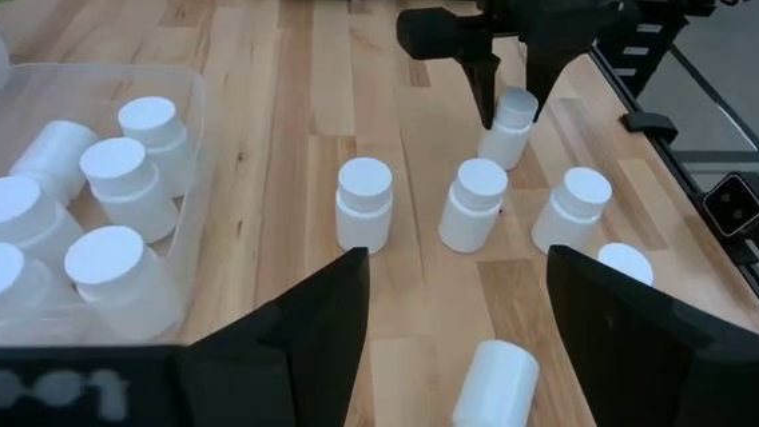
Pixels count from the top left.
Q: What lateral offset do the fingertips have to make up to be aligned with the bottle at pixel <476, 192> (cm)?
A: Right 2.5 cm.
Q: What is the depth gap between the gripper fingertips and the bottle at pixel <476, 192>, along the approach direction only (cm)?
A: 18.1 cm.
